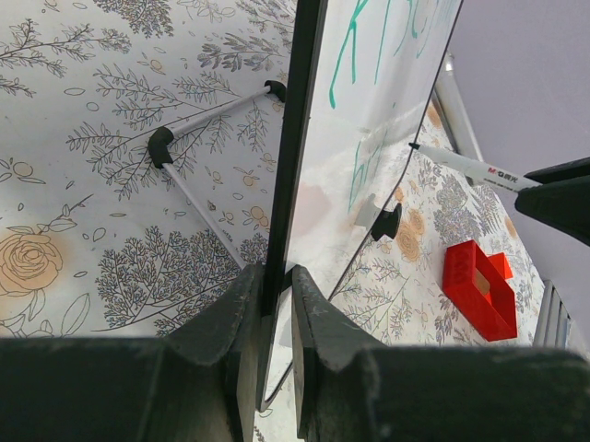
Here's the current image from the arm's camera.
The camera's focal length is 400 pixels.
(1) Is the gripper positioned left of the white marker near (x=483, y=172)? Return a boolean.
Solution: true
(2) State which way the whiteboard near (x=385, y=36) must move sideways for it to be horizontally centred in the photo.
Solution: left
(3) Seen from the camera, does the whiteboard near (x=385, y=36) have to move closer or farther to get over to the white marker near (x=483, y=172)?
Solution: farther
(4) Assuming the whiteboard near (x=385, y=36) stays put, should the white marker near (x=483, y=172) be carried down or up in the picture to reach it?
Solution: up
